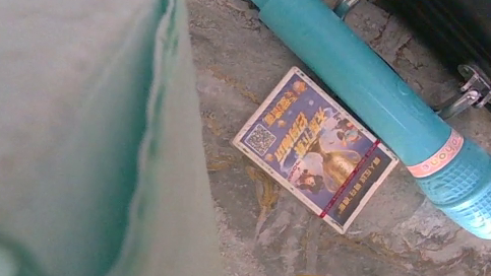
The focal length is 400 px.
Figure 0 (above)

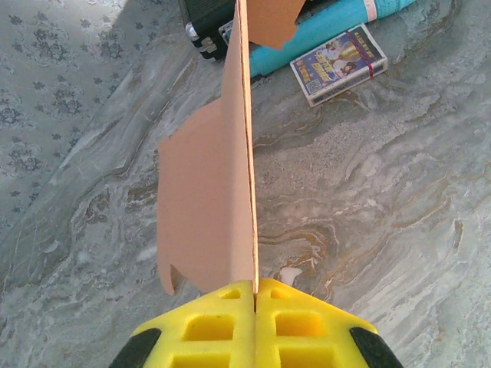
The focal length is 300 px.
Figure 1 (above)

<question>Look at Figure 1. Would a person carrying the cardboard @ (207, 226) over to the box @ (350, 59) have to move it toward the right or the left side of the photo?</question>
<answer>Right</answer>
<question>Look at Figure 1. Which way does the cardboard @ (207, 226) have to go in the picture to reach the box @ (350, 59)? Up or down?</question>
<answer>Up</answer>
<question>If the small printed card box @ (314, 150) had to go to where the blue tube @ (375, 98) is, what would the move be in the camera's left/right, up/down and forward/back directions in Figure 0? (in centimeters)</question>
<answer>Right 3.4 cm, up 3.1 cm, back 0.7 cm</answer>
